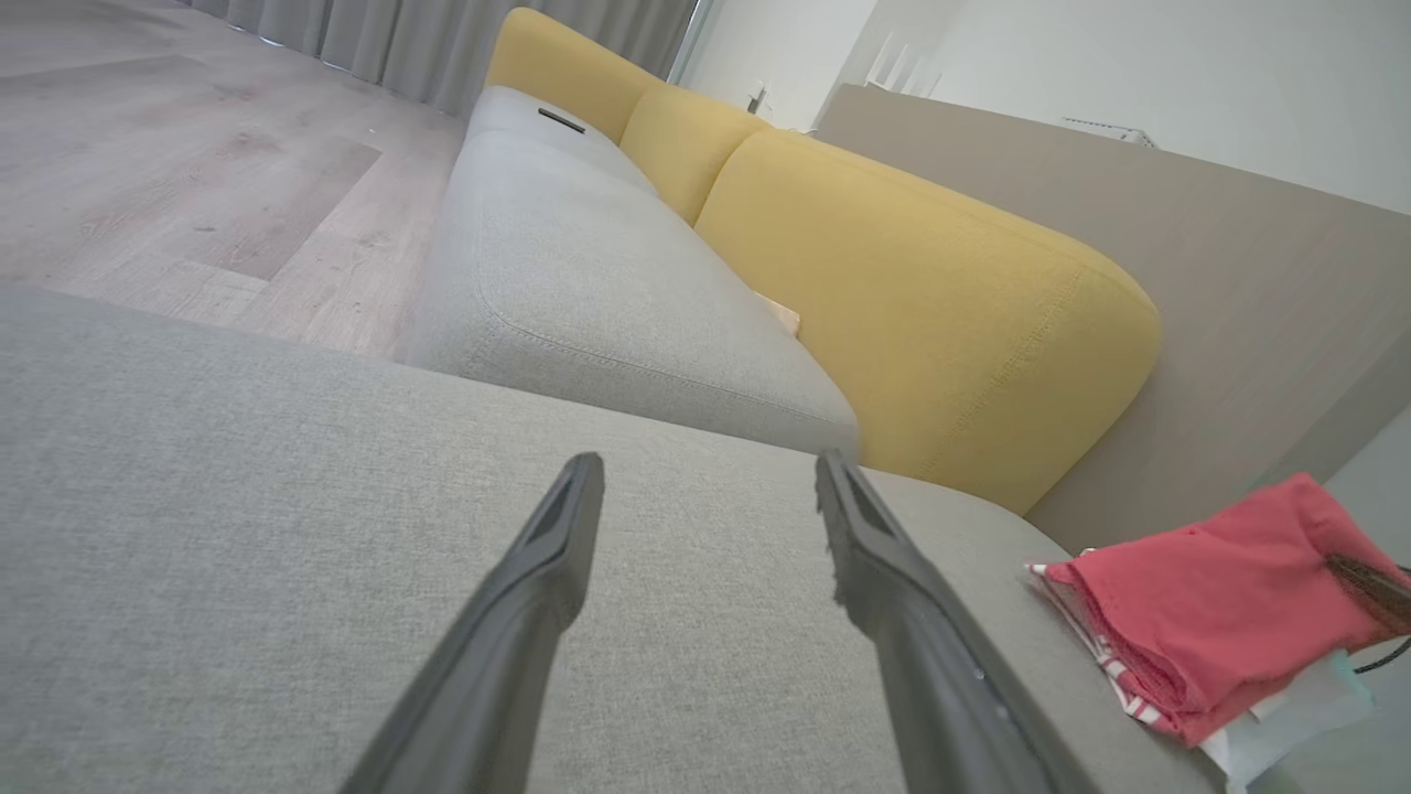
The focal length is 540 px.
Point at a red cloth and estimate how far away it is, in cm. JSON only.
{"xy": [1217, 608], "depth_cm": 36.7}
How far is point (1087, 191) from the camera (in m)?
0.925
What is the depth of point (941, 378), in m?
0.738
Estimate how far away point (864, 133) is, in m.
1.521
